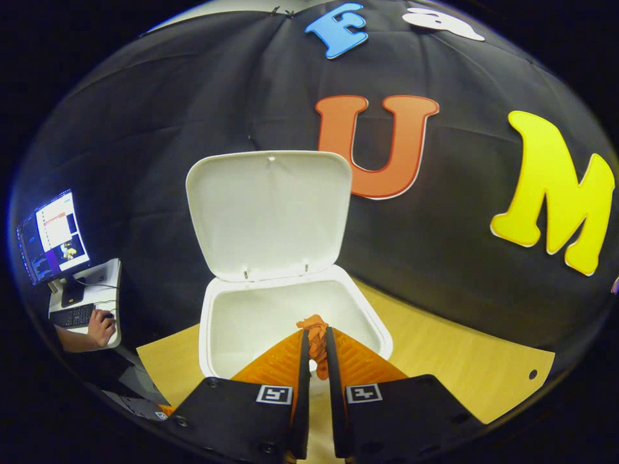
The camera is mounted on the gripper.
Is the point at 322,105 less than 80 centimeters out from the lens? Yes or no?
Yes
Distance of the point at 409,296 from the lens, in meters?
Depth: 0.517 meters.
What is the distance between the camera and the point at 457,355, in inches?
The depth is 13.6 inches.
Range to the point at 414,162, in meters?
I'd say 0.403 meters.
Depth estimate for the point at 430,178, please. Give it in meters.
Close to 0.383 meters.
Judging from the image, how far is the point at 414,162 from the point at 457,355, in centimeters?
About 57.3 centimeters, straight-line.
